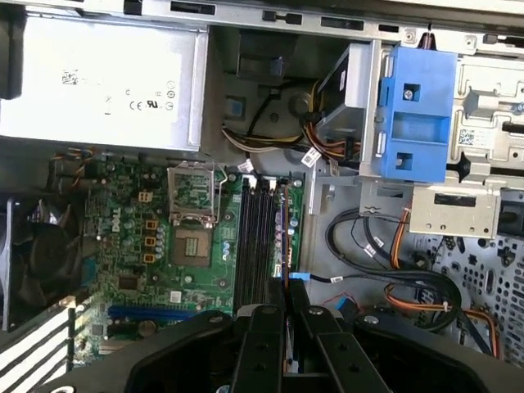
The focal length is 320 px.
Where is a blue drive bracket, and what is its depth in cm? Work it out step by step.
Location: (415, 100)
Edges: (408, 180), (421, 49)
Size in pixels = √((421 − 408)² + (180 − 49)²) = 132 px
Actual size ≈ 8.2 cm
Depth = focal length × actual size ÷ size in pixels = 320 × 8.2 ÷ 132 = 19.9 cm
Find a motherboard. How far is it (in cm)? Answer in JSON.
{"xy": [168, 225], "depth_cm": 35.5}
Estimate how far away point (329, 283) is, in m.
0.38
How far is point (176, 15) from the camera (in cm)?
19.6
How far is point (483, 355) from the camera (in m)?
0.09
